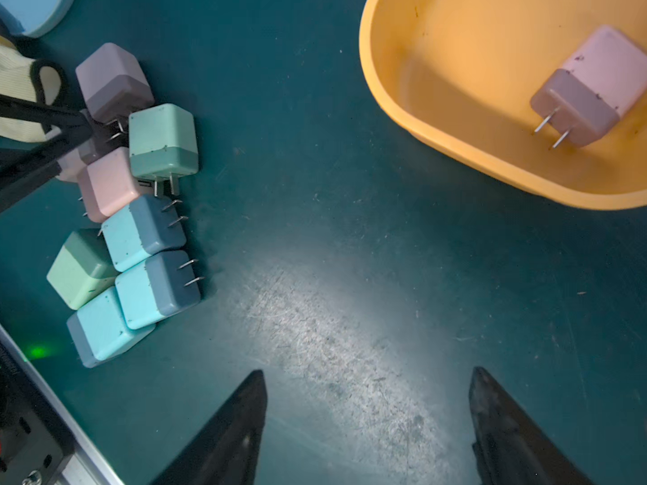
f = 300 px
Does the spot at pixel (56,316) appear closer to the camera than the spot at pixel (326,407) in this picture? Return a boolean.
False
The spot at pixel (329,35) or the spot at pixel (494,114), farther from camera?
The spot at pixel (329,35)
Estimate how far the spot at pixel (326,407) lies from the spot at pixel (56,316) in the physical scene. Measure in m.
0.25 m
